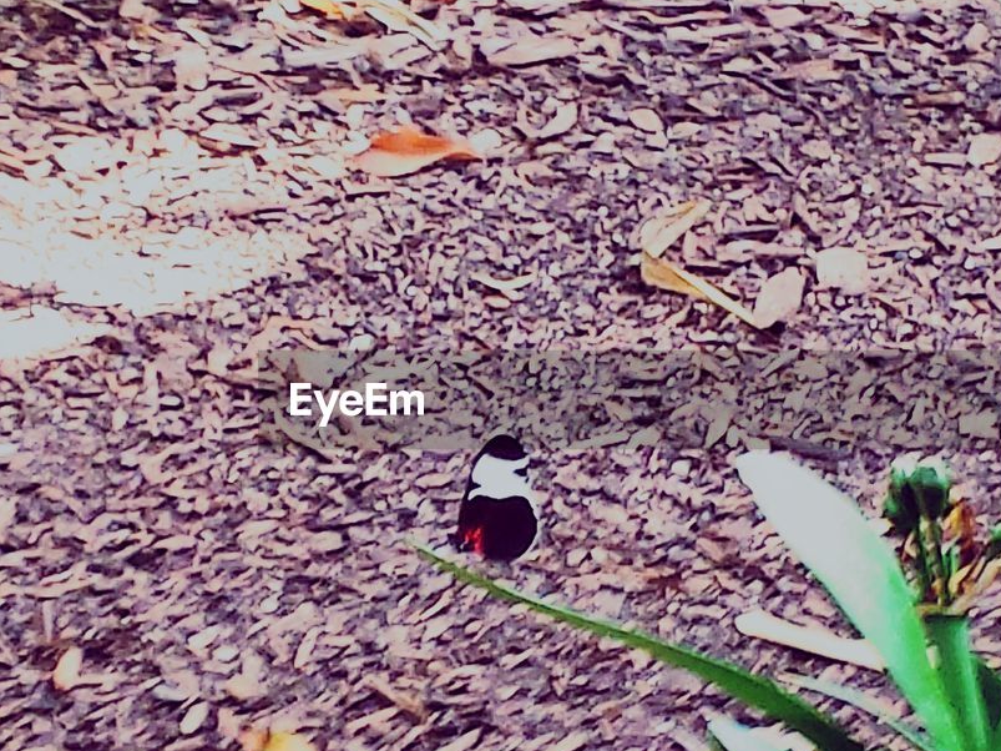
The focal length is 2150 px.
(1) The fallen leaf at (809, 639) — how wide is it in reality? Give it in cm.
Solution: Looks like 2.5 centimetres.
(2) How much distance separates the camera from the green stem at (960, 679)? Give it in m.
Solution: The camera is 1.628 metres from the green stem at (960, 679).
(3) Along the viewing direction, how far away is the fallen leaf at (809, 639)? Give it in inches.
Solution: 84.2 inches, roughly.
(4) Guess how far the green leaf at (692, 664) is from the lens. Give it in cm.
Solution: Somewhere near 154.0 centimetres.
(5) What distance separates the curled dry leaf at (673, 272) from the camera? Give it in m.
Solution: Approximately 2.425 metres.
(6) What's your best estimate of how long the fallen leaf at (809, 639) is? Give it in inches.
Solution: That's around 6.1 inches.
